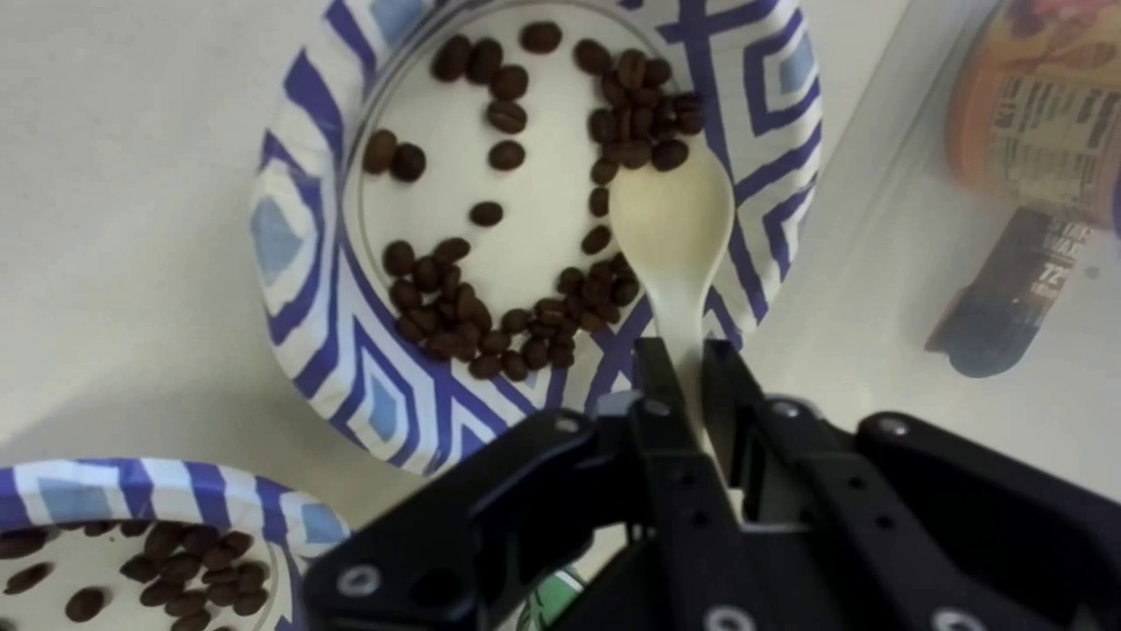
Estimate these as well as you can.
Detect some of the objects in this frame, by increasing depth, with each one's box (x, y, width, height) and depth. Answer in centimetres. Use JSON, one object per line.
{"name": "brown coffee bean", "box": [431, 34, 41, 48], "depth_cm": 15.9}
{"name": "brown coffee bean", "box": [363, 129, 35, 45], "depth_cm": 16.0}
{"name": "brown coffee bean", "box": [4, 563, 49, 32], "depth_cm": 16.2}
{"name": "brown coffee bean", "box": [466, 38, 38, 47], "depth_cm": 16.2}
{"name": "brown coffee bean", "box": [391, 143, 36, 40], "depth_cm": 16.5}
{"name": "brown coffee bean", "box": [490, 65, 39, 36], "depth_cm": 16.9}
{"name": "blue patterned paper plate", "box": [250, 0, 571, 474], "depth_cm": 17.0}
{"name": "brown coffee bean", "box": [486, 101, 41, 33], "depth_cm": 17.2}
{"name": "brown coffee bean", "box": [65, 587, 42, 36], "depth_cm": 17.3}
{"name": "brown coffee bean", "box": [383, 240, 32, 38], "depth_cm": 17.5}
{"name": "brown coffee bean", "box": [574, 39, 37, 38], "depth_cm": 17.6}
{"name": "brown coffee bean", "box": [616, 49, 30, 42], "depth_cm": 17.7}
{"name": "brown coffee bean", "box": [488, 140, 37, 31], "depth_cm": 17.8}
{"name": "brown coffee bean", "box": [469, 202, 35, 25], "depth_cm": 18.3}
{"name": "brown coffee bean", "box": [652, 139, 36, 33], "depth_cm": 18.9}
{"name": "brown coffee bean", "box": [590, 158, 28, 28], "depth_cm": 19.3}
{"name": "brown coffee bean", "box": [589, 188, 20, 29], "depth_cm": 19.9}
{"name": "brown coffee bean", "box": [581, 225, 30, 30], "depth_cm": 20.6}
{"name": "orange plastic jar", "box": [948, 0, 173, 230], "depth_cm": 21.9}

